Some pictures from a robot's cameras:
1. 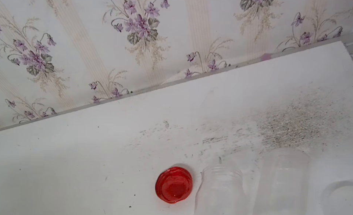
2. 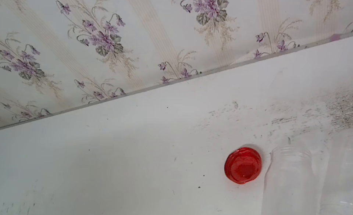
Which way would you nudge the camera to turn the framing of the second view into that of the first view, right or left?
right
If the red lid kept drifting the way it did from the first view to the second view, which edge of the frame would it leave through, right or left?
right
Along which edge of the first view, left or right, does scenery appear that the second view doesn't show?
right
